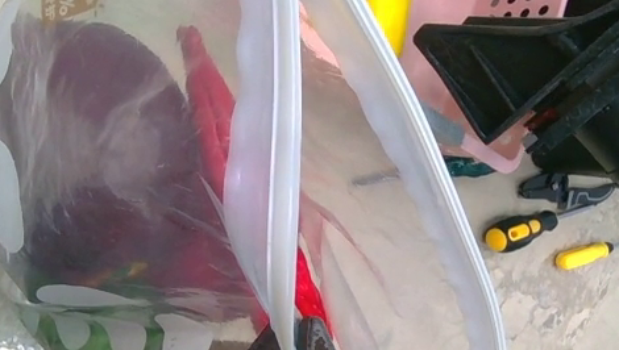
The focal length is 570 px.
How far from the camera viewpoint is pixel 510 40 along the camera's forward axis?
309 mm

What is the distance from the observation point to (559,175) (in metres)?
0.56

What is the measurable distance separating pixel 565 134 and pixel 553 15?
14.8 centimetres

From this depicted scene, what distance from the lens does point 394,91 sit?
12.1cm

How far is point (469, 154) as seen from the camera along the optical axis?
426mm

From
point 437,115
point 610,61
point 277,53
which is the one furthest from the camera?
point 437,115

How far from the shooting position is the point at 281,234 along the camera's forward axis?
106 millimetres

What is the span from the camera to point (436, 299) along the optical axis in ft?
1.59

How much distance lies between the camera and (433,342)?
0.48m

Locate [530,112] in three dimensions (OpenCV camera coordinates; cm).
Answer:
(12.1, -3.4, 31.1)

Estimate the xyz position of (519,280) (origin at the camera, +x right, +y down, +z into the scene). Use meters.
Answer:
(0.210, 0.106, 0.553)

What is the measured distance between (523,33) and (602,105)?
5.5 centimetres

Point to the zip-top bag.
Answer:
(92, 174)

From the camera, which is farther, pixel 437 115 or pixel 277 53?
pixel 437 115

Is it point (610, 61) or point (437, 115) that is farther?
point (437, 115)

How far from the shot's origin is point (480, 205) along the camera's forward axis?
51.0cm

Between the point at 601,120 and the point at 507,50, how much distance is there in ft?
0.20
